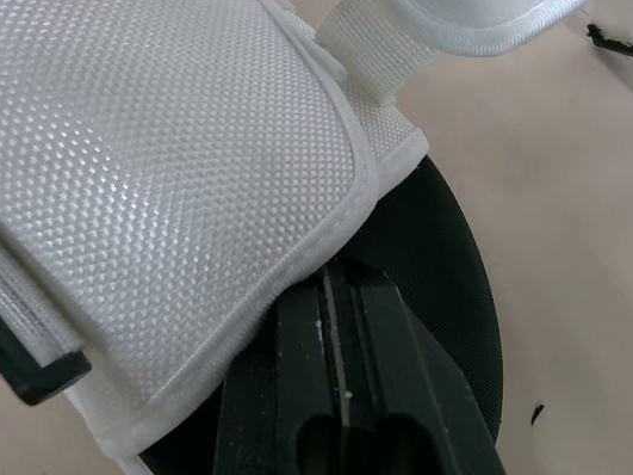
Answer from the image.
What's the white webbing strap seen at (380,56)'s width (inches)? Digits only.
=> 0.5
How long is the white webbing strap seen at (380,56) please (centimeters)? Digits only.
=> 2.3
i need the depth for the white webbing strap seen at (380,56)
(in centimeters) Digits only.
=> 10.7
